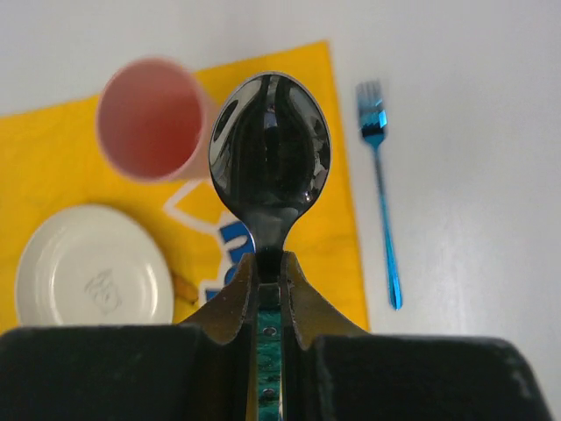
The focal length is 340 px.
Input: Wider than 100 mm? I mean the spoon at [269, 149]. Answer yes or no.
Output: no
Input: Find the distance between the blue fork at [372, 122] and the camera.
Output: 33.1 cm, roughly.
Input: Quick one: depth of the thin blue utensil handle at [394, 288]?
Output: Its depth is about 32.9 cm.
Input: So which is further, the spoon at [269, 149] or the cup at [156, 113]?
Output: The cup sits farther back.
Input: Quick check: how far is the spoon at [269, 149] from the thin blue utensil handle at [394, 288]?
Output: I get 25.6 cm.
